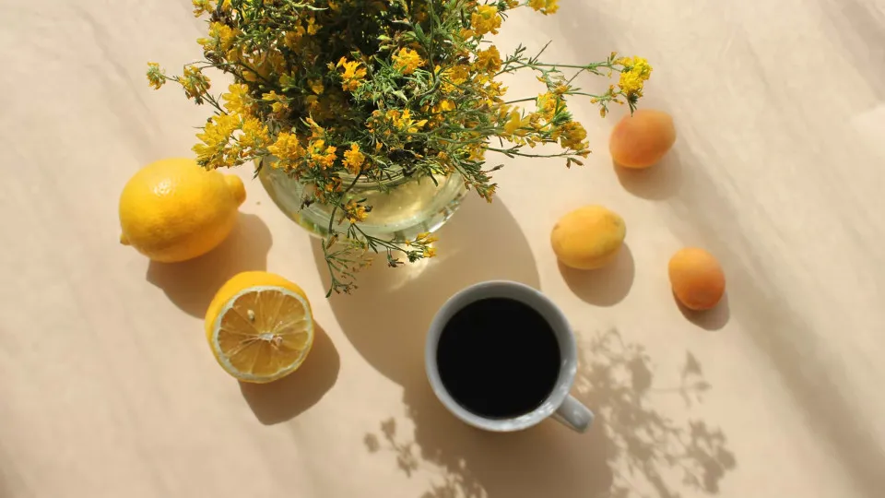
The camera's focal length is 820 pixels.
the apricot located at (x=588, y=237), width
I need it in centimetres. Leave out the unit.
4.2
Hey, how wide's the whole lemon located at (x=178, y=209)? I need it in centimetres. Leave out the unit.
6.5
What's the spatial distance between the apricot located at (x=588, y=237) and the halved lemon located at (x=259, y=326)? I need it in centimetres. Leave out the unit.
22.1
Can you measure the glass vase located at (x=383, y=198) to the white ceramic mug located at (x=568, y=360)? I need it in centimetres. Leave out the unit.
15.2
